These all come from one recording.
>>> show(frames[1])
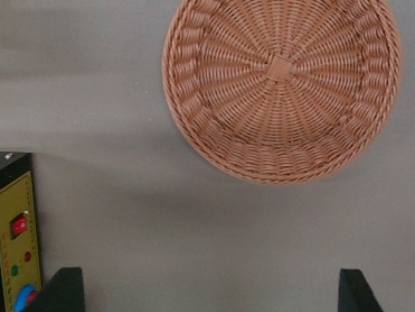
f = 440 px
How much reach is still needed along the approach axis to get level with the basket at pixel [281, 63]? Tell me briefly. Approximately 428mm.
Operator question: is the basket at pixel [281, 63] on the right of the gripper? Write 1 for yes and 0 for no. 1
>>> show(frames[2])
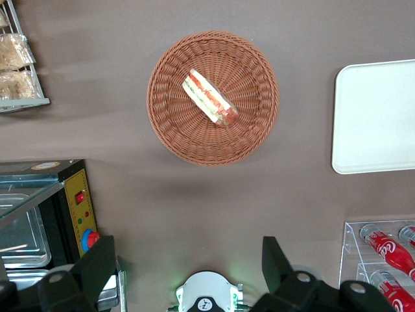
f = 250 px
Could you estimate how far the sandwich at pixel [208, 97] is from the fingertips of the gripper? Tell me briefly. About 388mm.
